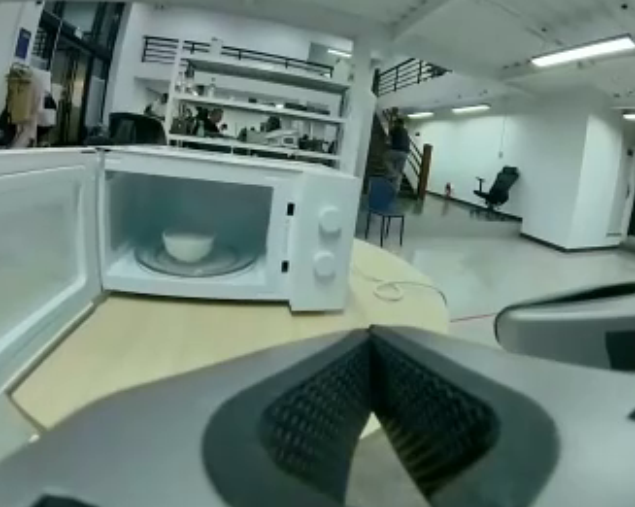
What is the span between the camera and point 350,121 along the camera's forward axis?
3361 millimetres

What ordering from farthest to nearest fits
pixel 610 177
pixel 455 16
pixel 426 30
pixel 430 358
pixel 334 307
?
pixel 610 177 → pixel 426 30 → pixel 455 16 → pixel 334 307 → pixel 430 358

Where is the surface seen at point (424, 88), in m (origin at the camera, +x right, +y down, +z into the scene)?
(1.947, -3.032, 4.612)

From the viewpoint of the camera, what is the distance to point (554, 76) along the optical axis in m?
2.935

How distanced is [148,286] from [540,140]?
5555 mm

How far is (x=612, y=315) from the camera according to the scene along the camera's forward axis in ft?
0.297

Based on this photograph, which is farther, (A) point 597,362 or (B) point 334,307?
(B) point 334,307

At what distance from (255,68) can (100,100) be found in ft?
13.900

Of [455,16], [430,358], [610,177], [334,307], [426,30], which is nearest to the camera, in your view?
[430,358]

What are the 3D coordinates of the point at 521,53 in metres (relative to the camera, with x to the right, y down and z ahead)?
(2.719, -2.604, 2.737)

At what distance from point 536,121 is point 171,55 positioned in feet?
22.483

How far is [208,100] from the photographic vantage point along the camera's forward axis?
9.246 feet

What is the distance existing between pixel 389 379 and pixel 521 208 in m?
5.761

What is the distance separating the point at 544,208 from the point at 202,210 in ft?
17.271

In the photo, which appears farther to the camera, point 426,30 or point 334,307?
point 426,30

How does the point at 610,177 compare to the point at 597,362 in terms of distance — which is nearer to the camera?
the point at 597,362

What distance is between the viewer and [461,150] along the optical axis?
16.425 ft

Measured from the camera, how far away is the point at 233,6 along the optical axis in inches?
105.58

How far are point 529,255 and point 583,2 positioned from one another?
3.348 meters

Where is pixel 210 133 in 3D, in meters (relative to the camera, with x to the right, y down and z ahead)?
(-1.308, -1.371, 3.254)

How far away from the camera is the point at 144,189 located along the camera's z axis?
0.649m

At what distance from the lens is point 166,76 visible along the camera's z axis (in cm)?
469.8

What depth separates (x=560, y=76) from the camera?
2.870 metres
